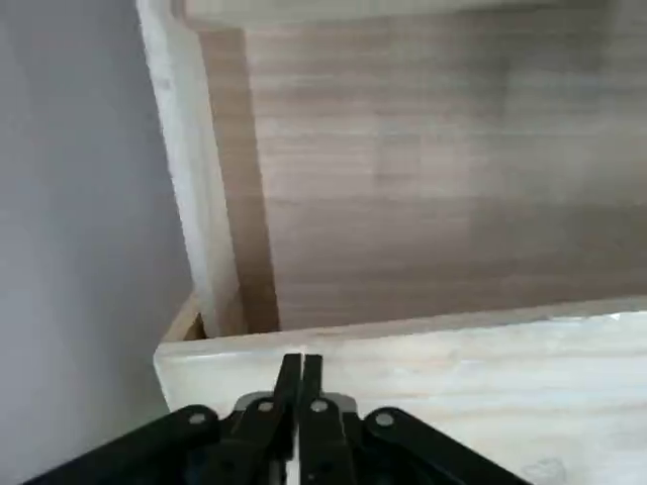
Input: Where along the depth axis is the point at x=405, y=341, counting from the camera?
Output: 173 millimeters
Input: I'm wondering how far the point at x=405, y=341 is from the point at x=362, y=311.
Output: 105 millimeters
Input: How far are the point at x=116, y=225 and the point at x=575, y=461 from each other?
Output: 396 millimeters
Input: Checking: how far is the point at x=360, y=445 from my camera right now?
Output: 84 millimeters
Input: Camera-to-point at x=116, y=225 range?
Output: 377 millimeters
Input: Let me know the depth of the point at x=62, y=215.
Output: 374 millimeters
